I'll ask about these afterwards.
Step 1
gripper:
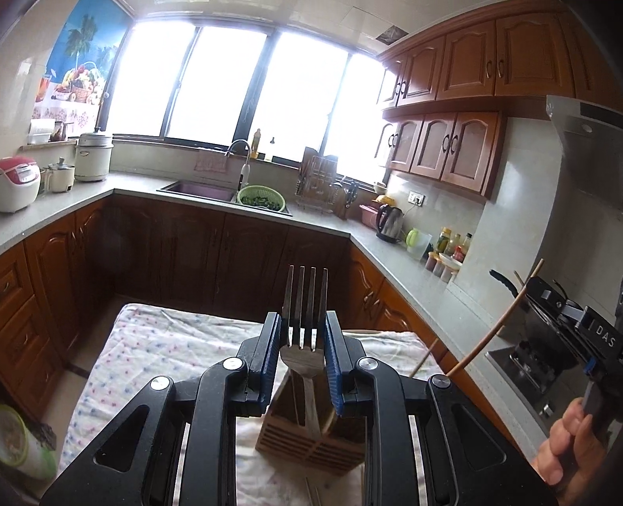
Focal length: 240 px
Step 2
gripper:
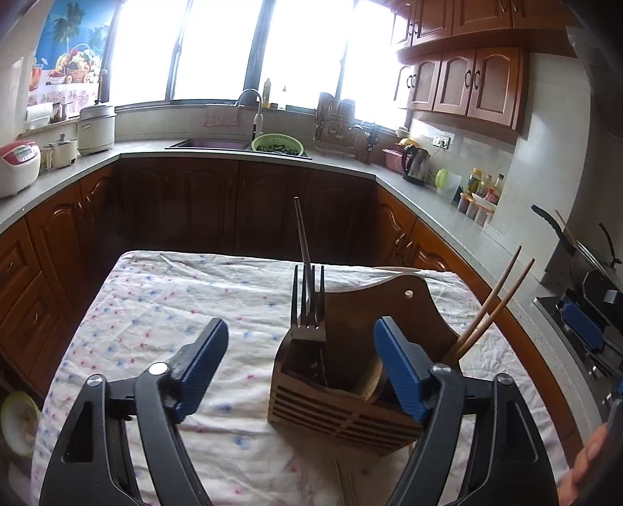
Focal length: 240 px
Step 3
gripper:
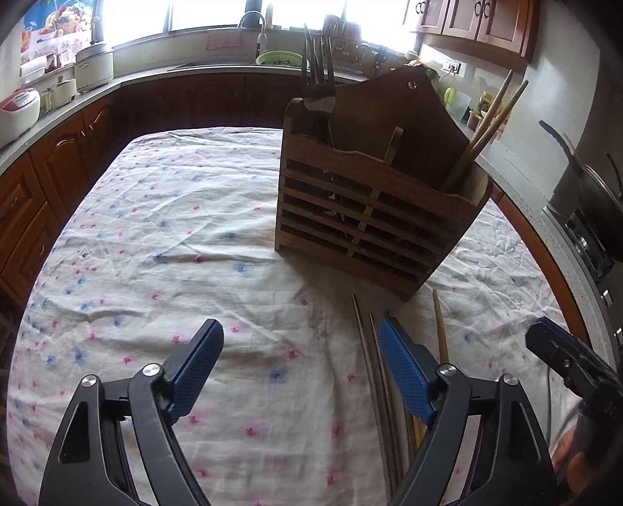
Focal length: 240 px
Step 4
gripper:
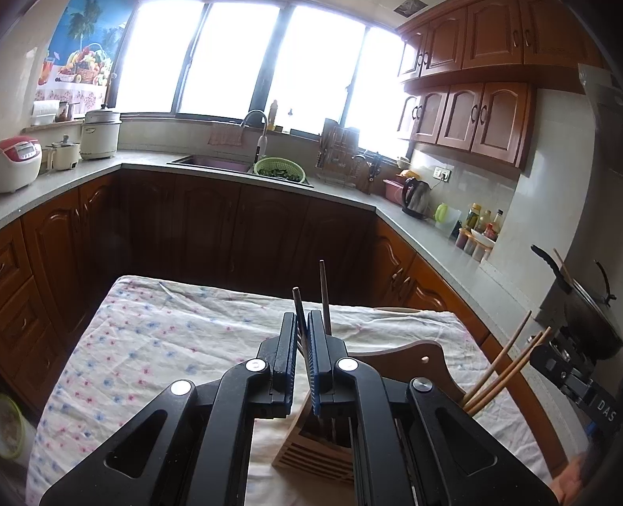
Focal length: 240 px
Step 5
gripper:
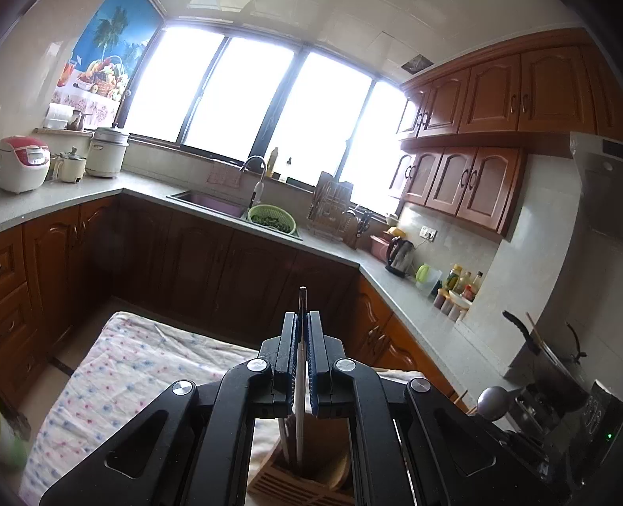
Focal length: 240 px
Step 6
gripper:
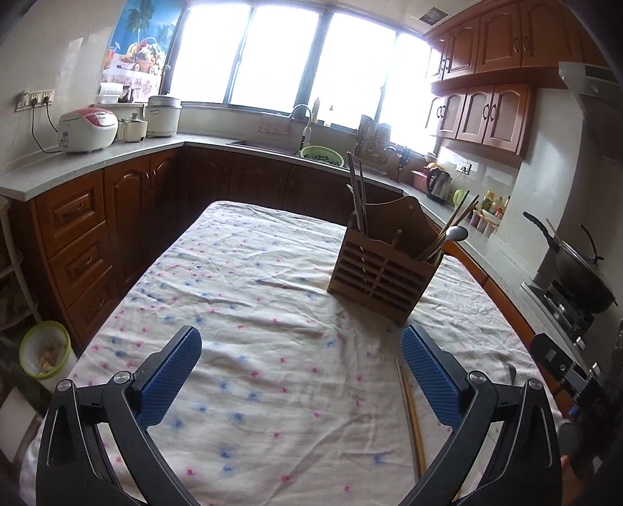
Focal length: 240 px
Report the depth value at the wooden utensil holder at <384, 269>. 1.1 feet.
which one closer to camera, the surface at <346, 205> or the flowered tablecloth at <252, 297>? The flowered tablecloth at <252, 297>.
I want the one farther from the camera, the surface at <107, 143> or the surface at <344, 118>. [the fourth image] The surface at <344, 118>.
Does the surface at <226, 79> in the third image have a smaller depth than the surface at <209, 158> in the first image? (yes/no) Yes.
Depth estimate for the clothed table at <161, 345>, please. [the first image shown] 1.2 feet.
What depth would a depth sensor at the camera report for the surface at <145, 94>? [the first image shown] 4.4 feet.
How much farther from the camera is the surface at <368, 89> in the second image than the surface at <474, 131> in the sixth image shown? 1.7 feet.
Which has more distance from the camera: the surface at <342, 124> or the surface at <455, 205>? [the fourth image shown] The surface at <342, 124>.
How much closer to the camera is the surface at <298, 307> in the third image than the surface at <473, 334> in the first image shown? 1.5 feet.
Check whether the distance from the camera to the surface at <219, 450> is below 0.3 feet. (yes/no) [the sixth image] No.
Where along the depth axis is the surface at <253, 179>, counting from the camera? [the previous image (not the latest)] 5.4 feet.
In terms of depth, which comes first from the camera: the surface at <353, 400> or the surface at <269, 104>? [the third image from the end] The surface at <353, 400>.
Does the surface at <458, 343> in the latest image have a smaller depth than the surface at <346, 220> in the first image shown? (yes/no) Yes.
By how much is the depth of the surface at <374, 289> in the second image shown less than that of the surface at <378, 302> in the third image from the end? 3.1 feet.
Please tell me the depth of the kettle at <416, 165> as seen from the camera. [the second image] 4.2 feet.
